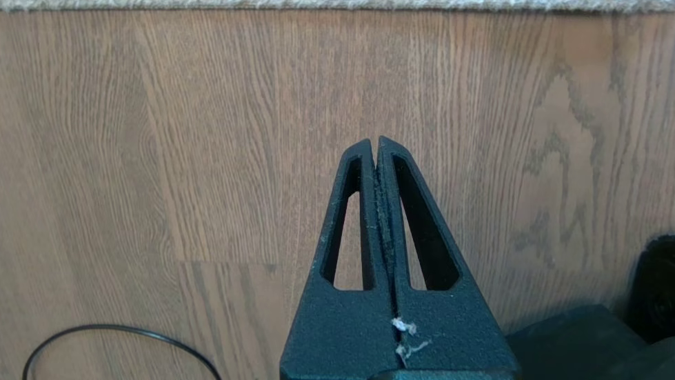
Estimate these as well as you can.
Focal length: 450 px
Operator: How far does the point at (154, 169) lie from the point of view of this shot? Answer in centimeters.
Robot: 48 cm
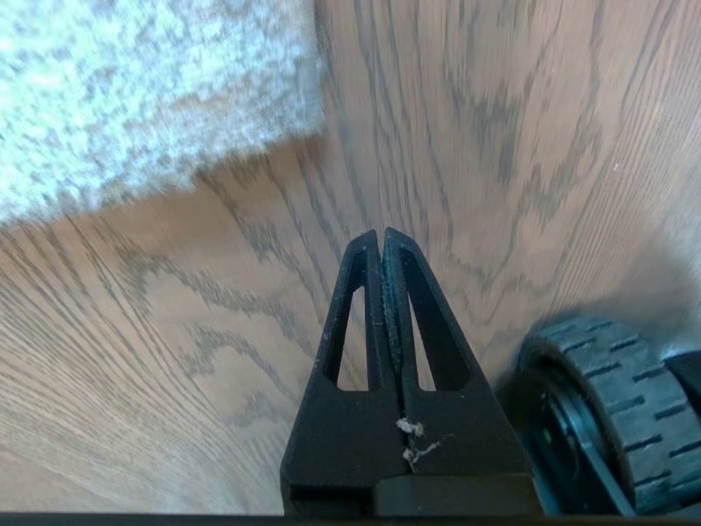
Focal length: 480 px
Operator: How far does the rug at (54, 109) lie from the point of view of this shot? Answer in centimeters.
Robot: 14 cm
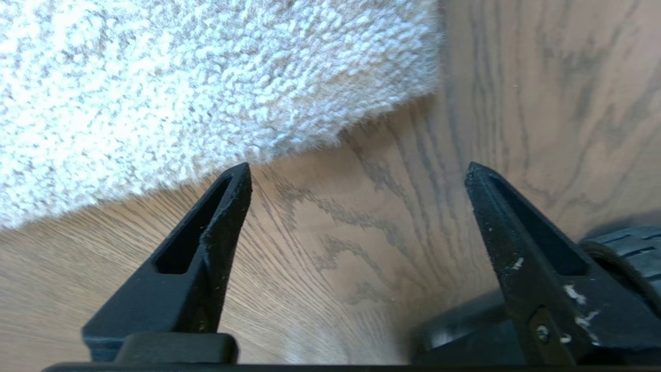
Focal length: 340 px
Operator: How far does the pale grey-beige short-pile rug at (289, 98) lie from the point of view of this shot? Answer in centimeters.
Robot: 14 cm
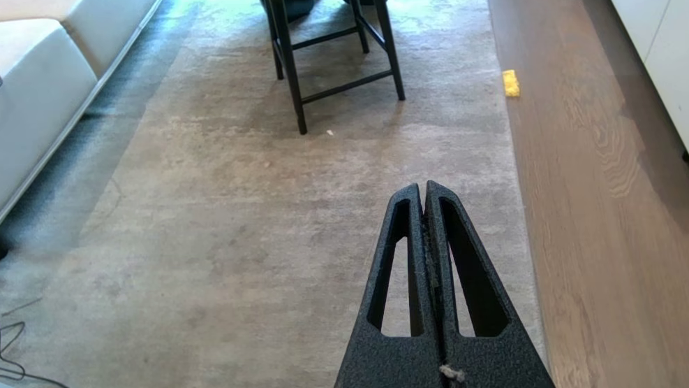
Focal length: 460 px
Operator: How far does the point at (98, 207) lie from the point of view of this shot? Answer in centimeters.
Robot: 163 cm
